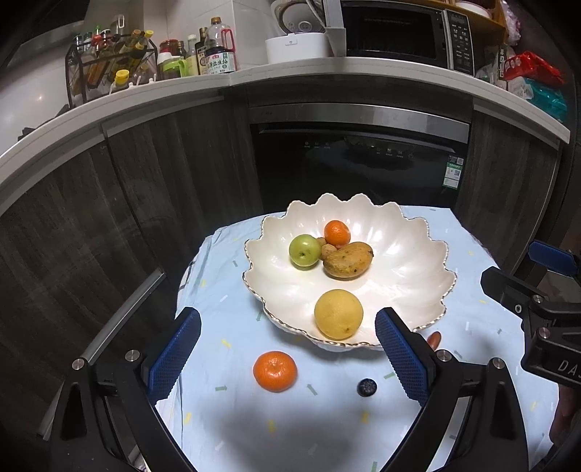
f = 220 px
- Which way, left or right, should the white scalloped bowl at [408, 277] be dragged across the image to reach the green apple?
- left
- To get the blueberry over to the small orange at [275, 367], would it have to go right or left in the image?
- left
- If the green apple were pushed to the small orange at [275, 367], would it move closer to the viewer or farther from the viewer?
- closer
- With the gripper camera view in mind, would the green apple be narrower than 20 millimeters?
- no
